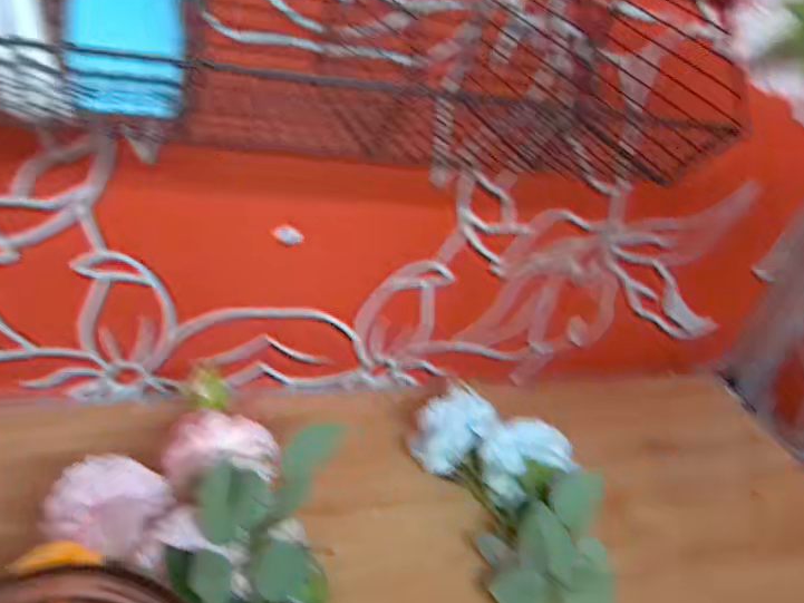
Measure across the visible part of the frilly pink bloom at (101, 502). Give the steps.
True span ≈ 6.4 cm
Opposite edges: (54, 486), (155, 521)
Apparent span = sqrt((155 - 54)^2 + (521 - 486)^2) = 107 px
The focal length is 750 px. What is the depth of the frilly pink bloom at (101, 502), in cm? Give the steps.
Distance from the camera = focal length * true span / apparent span = 750 * 6.4 / 107 = 44.9 cm
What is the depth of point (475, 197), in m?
0.65
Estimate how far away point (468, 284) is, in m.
0.70
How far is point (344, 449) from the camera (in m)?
0.62
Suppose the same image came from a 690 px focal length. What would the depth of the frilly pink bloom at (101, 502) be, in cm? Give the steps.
Distance from the camera = focal length * true span / apparent span = 690 * 6.4 / 107 = 41.3 cm
